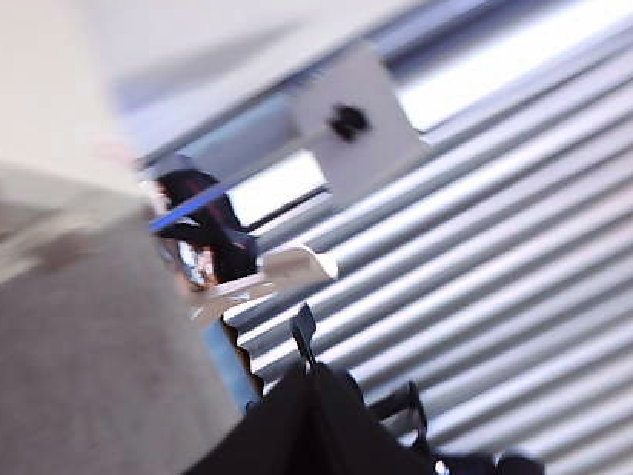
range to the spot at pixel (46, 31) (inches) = 16.7
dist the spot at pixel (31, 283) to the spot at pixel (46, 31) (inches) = 12.1
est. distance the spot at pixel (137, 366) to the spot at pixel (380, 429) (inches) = 28.2
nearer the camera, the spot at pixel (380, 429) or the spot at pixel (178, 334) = spot at pixel (380, 429)
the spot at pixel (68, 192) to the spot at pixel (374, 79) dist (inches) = 43.0
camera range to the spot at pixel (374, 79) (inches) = 54.3
